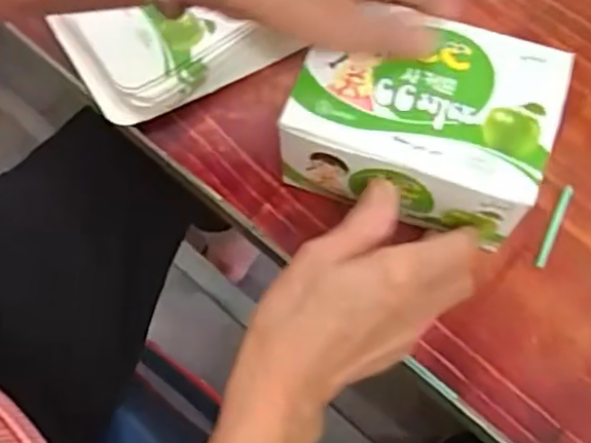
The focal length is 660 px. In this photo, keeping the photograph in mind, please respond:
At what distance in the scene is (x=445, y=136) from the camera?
0.35 meters

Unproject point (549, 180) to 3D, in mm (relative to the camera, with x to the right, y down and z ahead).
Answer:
(164, -27, 424)

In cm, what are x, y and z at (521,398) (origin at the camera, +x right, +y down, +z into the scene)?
(12.9, 10.1, 37.5)

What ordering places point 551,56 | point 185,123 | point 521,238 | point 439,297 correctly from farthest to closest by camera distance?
point 185,123 > point 521,238 > point 551,56 > point 439,297

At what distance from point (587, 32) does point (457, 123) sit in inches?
7.54

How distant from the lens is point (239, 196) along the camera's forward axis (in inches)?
16.85

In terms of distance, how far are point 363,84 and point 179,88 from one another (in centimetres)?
13.6

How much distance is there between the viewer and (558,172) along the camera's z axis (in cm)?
42.5

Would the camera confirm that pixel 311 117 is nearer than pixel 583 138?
Yes

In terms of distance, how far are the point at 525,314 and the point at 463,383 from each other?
5.9cm

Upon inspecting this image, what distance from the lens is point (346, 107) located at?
1.182ft

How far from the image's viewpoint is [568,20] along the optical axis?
1.565 feet

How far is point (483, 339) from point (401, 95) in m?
0.15

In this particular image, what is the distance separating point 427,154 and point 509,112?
0.165ft

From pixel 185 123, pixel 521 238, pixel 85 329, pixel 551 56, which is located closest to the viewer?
pixel 551 56

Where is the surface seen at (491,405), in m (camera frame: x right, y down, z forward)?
(0.112, 0.105, 0.373)

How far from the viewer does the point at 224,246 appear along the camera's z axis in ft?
2.89

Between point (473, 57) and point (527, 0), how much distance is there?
0.15m

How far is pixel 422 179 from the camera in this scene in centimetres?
35.7

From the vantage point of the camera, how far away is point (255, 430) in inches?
11.54

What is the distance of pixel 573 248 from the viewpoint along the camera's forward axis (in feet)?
1.35

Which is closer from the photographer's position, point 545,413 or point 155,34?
point 545,413

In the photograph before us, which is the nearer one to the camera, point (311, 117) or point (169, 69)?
point (311, 117)
